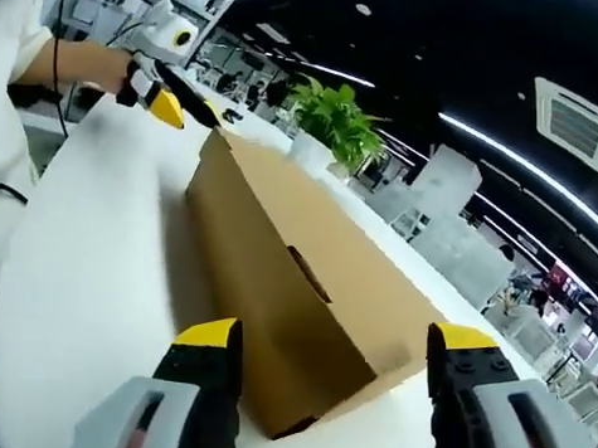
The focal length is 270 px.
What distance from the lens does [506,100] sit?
81.77 inches

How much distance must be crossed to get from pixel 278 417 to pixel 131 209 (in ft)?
0.708

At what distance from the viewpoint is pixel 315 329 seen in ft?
0.400

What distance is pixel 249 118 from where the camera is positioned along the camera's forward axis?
1315mm

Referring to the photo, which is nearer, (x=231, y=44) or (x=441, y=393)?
(x=441, y=393)

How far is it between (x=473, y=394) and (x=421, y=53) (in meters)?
3.741

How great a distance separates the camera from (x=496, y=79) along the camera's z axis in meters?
1.949

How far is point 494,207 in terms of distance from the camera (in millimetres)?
4377

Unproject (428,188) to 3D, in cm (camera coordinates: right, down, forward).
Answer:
(271.2, -73.4, 505.9)

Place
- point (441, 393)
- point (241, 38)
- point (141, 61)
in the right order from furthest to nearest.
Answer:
point (241, 38), point (141, 61), point (441, 393)

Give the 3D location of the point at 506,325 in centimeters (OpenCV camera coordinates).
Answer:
(196.0, 103.5, 183.6)

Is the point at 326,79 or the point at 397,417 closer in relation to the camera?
the point at 397,417

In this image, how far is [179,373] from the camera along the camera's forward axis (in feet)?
0.235

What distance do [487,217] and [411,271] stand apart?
17.461ft

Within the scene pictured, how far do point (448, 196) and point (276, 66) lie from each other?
182.06 inches

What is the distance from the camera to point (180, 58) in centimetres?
29.2

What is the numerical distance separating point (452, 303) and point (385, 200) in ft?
4.546

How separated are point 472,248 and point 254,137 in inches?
40.41

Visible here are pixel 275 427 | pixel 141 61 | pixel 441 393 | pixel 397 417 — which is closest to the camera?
pixel 441 393

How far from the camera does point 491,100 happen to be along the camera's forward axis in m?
2.333

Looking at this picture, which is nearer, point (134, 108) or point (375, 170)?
point (134, 108)

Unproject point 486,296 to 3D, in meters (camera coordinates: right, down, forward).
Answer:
(0.763, 0.317, 0.867)

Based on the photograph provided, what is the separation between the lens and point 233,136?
0.293 meters
